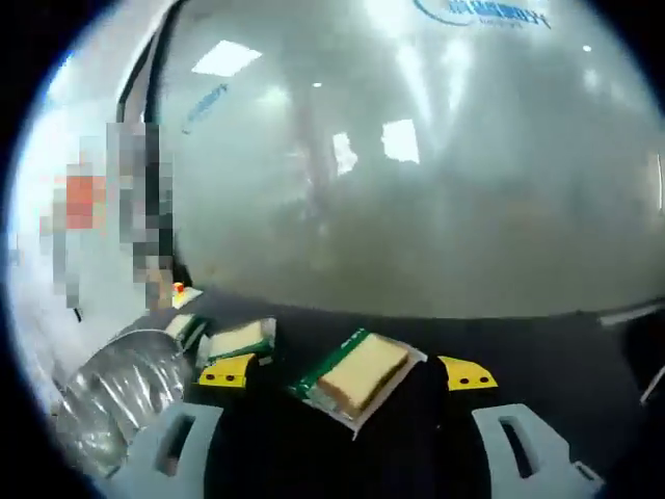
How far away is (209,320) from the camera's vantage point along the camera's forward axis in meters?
0.43

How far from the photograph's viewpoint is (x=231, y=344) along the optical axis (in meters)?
0.31

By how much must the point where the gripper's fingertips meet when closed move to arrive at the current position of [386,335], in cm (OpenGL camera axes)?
(5.7, -7.2, -20.1)

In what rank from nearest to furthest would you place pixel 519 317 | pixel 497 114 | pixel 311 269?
1. pixel 497 114
2. pixel 519 317
3. pixel 311 269

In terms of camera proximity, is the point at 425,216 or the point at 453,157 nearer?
the point at 453,157

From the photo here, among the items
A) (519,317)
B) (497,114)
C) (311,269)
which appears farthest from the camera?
(311,269)

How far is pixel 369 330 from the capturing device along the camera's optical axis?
351 millimetres

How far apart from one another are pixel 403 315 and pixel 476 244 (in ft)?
0.58

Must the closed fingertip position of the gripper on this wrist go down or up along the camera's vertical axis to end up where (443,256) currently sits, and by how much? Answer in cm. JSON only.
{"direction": "up", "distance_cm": 5.3}

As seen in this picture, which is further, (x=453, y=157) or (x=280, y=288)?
(x=280, y=288)

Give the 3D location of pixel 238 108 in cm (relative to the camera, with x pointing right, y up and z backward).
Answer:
(-22.1, 30.8, -35.0)

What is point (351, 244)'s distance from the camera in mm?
369

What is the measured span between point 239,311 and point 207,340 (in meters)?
0.14

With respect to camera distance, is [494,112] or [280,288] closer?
[494,112]

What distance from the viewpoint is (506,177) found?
8.88 inches

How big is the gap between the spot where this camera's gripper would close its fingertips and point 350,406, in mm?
117

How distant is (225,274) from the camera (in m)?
0.58

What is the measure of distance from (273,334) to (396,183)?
30.0 centimetres

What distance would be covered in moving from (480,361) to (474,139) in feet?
0.97

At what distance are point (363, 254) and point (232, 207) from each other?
326 millimetres

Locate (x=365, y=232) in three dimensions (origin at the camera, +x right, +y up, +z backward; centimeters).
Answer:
(3.5, 3.6, -34.9)

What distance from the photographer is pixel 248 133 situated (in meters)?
0.36

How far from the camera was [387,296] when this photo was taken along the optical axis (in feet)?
1.24

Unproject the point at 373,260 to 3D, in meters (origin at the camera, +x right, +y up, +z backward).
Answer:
(0.050, -0.009, -0.363)

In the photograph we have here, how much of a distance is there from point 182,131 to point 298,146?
1.517 ft

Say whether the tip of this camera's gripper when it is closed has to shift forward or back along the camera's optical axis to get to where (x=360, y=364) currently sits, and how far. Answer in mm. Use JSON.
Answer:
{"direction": "forward", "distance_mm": 111}

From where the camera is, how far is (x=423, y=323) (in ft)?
1.09
